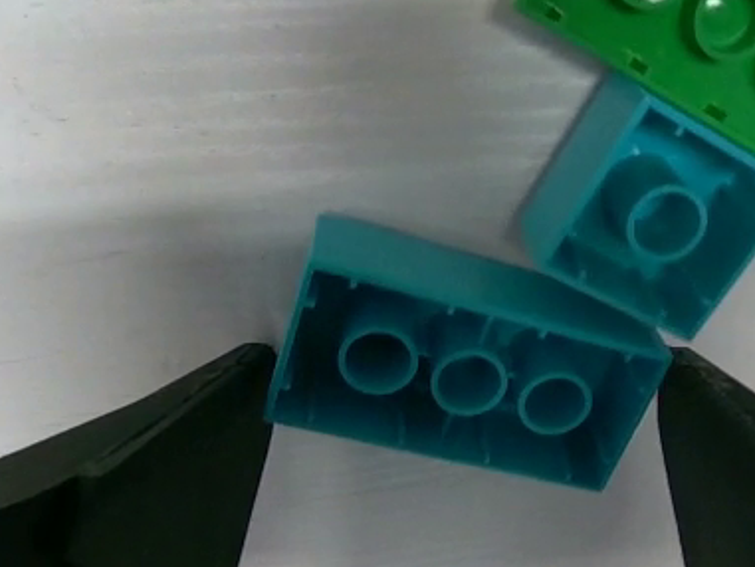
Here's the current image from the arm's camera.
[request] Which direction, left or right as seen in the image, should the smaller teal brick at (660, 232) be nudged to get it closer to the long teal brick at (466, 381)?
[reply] left
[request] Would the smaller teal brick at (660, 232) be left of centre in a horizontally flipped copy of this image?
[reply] yes
